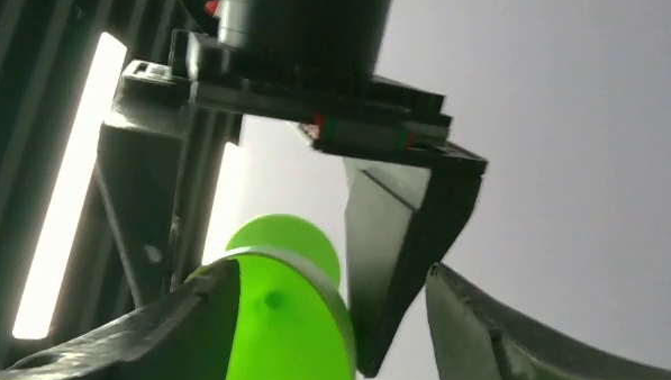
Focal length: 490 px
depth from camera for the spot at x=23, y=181 Around 2.114 m.
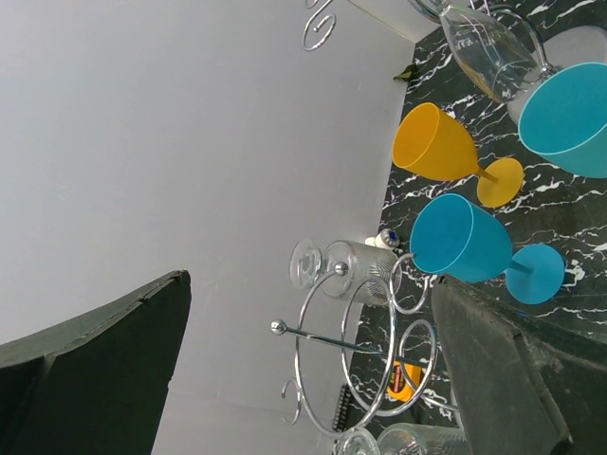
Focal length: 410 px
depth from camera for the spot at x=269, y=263 Around 0.702 m.
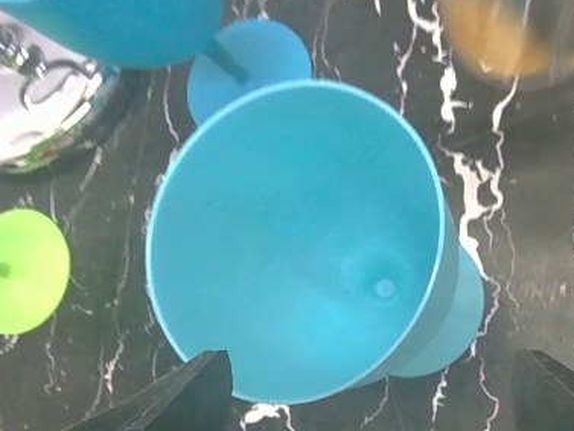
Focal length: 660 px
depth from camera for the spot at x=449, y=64 Around 0.342 m.
